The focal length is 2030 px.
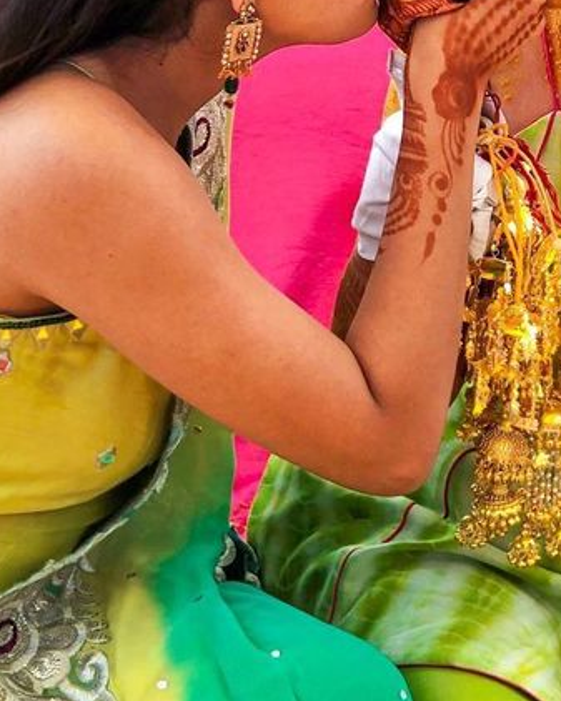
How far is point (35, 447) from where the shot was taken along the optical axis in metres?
1.52

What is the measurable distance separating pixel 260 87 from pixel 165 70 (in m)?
1.01

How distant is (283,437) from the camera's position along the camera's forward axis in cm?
151

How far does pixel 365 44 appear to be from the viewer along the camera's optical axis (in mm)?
2676

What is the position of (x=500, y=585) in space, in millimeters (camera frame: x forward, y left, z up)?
(1739, -187, -199)

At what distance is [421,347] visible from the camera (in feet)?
5.03

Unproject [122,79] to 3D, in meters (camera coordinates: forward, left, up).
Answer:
(1.56, 0.12, 0.21)

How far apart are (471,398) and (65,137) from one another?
43 centimetres

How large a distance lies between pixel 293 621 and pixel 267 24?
476mm

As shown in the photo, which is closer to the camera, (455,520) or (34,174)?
(34,174)

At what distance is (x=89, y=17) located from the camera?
58.8 inches

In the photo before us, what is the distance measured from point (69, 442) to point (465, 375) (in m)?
0.40

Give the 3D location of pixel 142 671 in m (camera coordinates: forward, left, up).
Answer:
(1.57, 0.10, -0.24)

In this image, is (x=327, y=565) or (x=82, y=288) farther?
(x=327, y=565)

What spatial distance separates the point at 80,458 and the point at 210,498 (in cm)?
19

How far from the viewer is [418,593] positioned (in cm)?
173

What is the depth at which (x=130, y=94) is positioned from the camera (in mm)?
1567

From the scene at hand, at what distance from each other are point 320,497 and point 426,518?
112 millimetres

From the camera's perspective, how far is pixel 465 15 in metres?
1.56

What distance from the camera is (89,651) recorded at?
1.59 m

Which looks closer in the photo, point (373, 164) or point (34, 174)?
point (34, 174)
